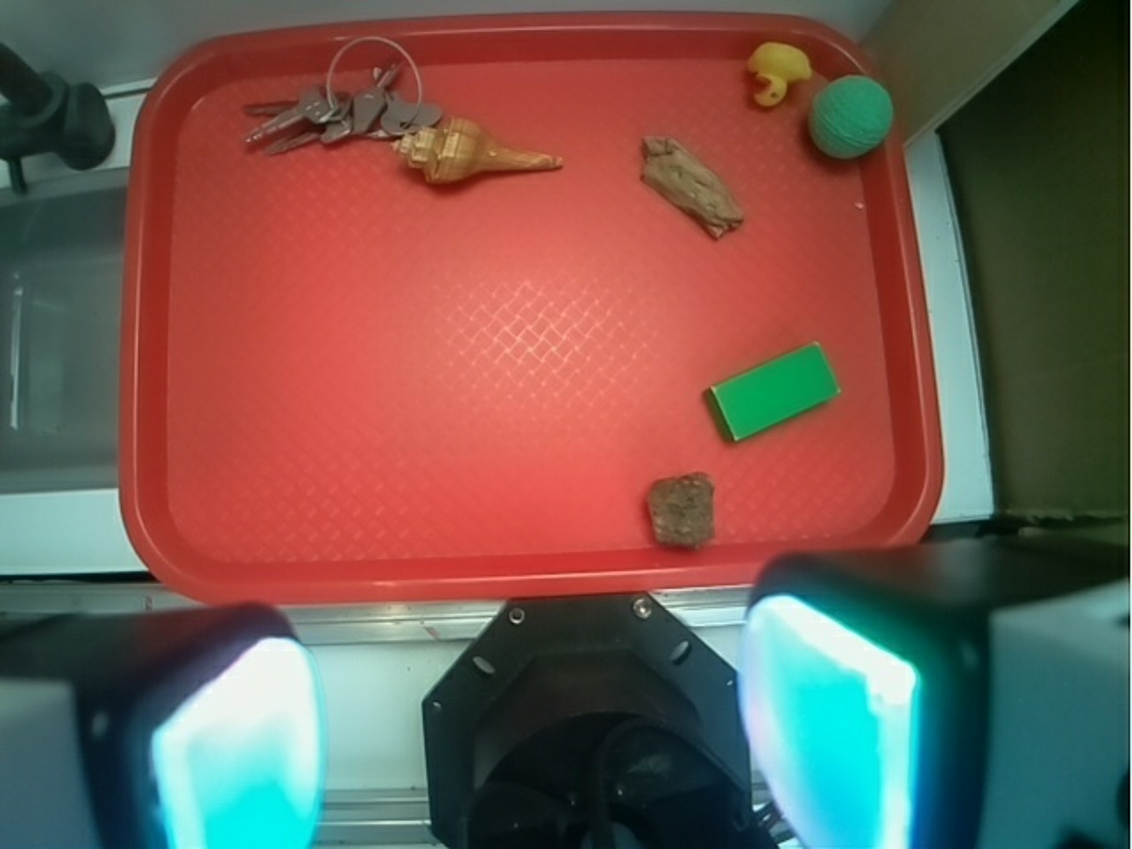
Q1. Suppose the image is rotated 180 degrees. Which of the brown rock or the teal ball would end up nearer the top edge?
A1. the brown rock

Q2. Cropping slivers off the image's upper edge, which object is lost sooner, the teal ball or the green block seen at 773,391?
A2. the teal ball

